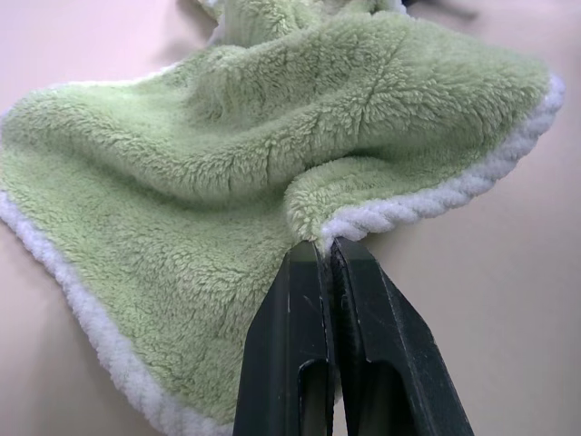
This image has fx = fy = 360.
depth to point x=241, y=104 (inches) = 4.9
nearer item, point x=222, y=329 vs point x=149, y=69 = point x=222, y=329
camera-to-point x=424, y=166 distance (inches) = 4.0
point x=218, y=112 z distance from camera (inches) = 5.3
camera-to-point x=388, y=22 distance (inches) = 4.0
